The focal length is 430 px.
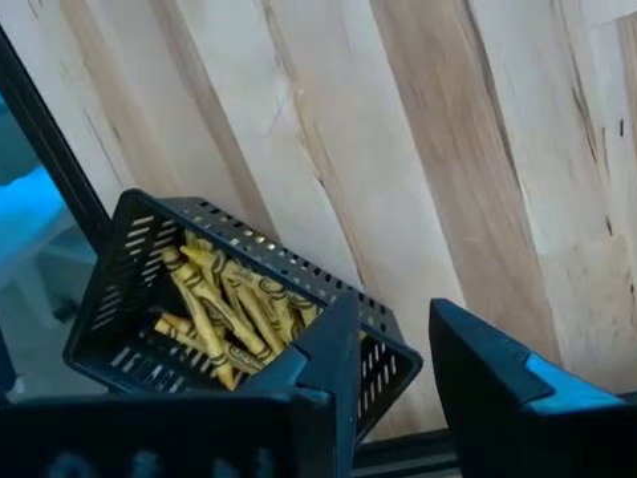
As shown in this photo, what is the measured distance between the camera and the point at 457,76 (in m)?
0.20

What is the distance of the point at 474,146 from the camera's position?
0.21 m

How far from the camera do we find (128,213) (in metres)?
0.20

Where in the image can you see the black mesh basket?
(145, 259)

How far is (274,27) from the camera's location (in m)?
0.21

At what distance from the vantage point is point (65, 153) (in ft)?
0.85

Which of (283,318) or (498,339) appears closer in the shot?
(498,339)

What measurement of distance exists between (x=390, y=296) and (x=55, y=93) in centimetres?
21.5

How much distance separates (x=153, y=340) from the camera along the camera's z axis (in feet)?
0.87

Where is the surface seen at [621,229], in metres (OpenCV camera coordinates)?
(0.155, -0.005, 0.204)

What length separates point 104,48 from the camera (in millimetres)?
232

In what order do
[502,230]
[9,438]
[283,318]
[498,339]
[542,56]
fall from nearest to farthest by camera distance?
[9,438] → [498,339] → [542,56] → [502,230] → [283,318]

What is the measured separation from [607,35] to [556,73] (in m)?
0.03

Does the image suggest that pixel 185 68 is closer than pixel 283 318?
Yes

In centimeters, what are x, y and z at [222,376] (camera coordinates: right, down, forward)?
(-5.6, 8.1, 26.0)

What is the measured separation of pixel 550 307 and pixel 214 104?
212mm

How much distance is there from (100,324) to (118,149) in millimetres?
96

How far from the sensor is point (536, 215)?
8.31 inches
